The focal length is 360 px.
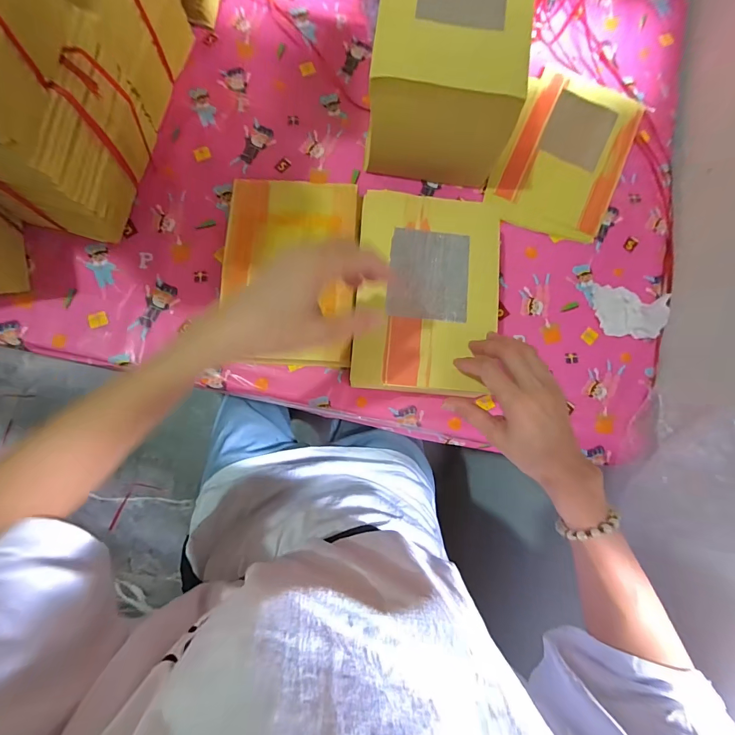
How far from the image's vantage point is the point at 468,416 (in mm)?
358

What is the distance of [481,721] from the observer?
189 millimetres

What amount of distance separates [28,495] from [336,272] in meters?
0.252

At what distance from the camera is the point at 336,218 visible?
1.501 feet

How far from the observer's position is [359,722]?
0.166m

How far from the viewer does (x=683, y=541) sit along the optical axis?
1.254 feet

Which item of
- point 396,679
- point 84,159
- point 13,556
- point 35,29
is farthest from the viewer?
point 84,159

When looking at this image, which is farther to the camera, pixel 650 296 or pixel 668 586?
pixel 650 296

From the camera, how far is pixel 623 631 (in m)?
0.306

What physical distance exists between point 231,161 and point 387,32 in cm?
24.8

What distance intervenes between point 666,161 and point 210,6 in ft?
2.245

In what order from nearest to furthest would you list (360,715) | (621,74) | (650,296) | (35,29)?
(360,715), (35,29), (650,296), (621,74)

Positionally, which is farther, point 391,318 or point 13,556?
point 391,318

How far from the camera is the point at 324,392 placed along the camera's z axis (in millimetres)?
456

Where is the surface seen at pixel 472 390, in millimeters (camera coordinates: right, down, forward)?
(113, 25, 386)

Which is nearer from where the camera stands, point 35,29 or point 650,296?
point 35,29

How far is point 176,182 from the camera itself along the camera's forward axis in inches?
18.61

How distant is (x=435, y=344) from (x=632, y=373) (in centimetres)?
28.8

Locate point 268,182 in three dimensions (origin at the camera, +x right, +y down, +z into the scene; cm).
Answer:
(-12.9, -24.0, 46.6)

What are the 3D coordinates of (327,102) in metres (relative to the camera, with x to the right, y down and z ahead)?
(-0.057, -0.376, 0.509)

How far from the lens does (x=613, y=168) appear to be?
1.712 ft

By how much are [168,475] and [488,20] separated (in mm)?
1290

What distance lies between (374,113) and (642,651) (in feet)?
1.892
